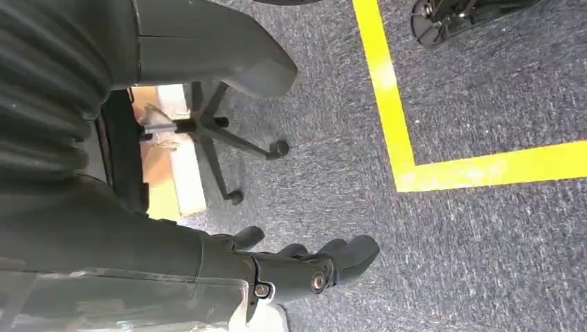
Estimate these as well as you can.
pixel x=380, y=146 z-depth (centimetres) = 81.5
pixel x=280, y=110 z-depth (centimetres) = 105.1
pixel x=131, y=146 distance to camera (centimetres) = 81.1
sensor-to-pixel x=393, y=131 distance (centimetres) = 78.1
